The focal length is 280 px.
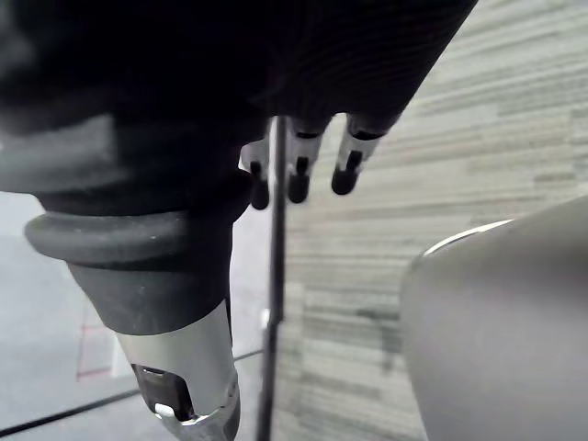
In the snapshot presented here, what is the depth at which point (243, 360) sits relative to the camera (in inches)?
23.29

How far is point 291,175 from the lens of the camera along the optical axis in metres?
0.158

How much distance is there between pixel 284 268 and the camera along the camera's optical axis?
0.713m

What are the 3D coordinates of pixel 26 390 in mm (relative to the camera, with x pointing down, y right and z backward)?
(161, -261, -277)

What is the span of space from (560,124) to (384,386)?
0.569 metres

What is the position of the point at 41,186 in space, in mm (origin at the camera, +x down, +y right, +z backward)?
(-7, -38, -44)

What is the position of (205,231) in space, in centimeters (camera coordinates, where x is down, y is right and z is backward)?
(0.0, -1.6, -5.8)

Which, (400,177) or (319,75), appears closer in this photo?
(319,75)

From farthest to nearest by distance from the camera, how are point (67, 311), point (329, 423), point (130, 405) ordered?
point (329, 423) → point (130, 405) → point (67, 311)

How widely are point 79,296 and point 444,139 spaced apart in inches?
25.90

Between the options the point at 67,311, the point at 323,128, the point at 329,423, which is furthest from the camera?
the point at 329,423

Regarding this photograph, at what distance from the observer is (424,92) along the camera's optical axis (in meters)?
0.587

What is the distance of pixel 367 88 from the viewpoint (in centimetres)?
7.0

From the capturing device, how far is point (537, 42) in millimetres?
494

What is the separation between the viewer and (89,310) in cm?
33.2

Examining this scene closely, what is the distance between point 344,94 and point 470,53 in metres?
0.679

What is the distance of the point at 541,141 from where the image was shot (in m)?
0.474

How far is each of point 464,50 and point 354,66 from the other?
0.691m

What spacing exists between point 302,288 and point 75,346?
0.458 metres

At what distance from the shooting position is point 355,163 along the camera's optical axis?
152 mm

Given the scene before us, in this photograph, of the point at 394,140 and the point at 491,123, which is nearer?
the point at 491,123

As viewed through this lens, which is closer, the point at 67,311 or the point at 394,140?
the point at 67,311

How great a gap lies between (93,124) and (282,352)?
71.7 cm
